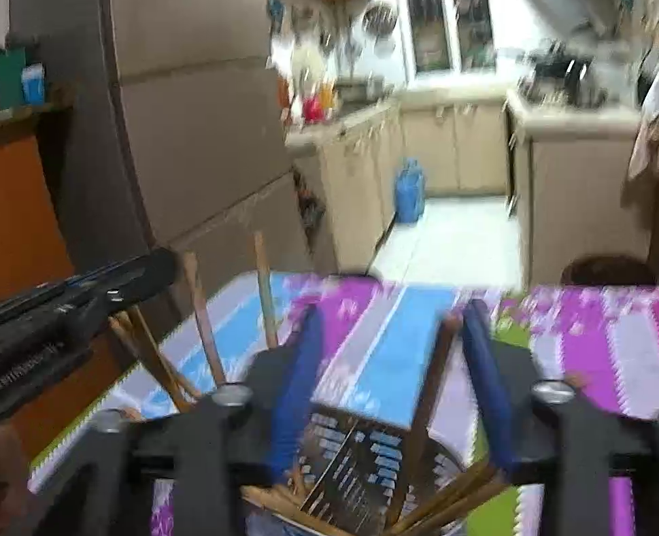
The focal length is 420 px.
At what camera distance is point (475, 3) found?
8.764 feet

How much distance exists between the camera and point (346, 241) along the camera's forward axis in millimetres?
1919

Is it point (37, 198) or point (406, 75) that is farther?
point (406, 75)

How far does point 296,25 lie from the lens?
240.7 centimetres

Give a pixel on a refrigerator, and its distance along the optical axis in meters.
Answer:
(174, 37), 0.764 meters

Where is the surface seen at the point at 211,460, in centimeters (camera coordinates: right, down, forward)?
(-2.2, 3.5, 6.9)

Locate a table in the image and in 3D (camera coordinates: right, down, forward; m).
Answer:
[630,344], at (0.324, 0.096, 0.369)

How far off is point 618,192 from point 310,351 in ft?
5.206

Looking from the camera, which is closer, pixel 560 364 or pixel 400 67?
pixel 560 364

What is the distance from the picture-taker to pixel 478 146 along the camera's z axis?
268.0 centimetres

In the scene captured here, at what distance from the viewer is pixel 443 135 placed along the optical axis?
108.15 inches

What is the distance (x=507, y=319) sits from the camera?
1.544 feet

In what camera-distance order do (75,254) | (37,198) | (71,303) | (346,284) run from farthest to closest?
(75,254) → (37,198) → (346,284) → (71,303)

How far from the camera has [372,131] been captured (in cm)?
221.8

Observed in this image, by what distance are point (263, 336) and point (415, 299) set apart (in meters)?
0.209

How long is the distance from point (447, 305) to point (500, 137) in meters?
2.462

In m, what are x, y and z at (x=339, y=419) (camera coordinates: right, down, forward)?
(0.004, 0.085, 0.225)

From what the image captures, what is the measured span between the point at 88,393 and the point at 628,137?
1.848 metres

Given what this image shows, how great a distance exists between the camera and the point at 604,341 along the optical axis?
0.388 meters
